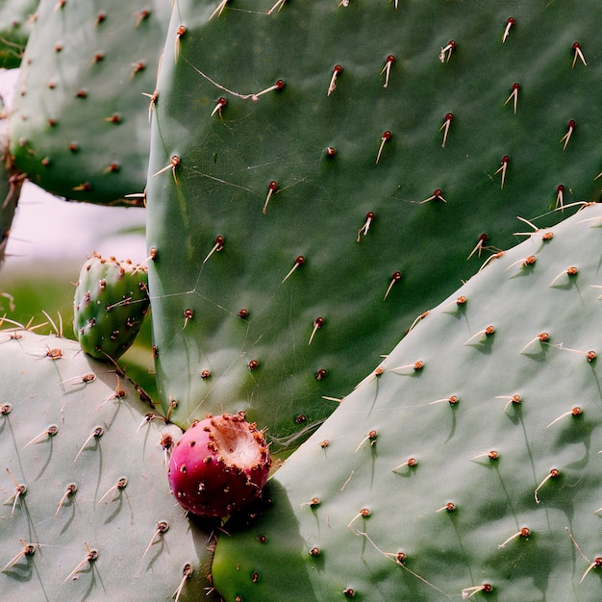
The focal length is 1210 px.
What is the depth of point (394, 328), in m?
0.64
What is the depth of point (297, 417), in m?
0.64
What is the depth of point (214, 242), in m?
0.64
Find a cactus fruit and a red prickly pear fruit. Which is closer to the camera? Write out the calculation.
Cactus fruit: pixel (110, 306), depth ≈ 66.6 cm
Red prickly pear fruit: pixel (219, 465), depth ≈ 58.8 cm
Compare the depths: 58.8 < 66.6
Answer: red prickly pear fruit
